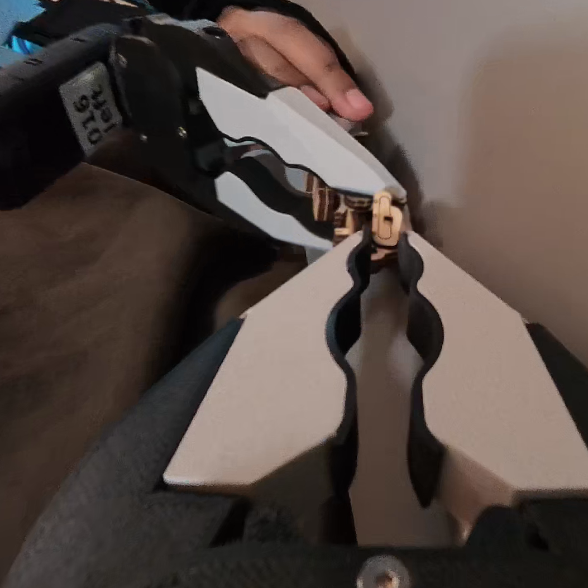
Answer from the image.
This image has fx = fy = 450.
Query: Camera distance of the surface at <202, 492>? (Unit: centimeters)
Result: 6.9
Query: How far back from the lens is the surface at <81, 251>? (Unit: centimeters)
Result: 30.3
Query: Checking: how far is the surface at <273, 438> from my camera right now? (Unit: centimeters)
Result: 7.3
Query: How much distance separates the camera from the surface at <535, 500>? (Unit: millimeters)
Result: 58
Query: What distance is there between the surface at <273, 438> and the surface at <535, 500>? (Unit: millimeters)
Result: 40
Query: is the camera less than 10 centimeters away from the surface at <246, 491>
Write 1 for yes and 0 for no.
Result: 1
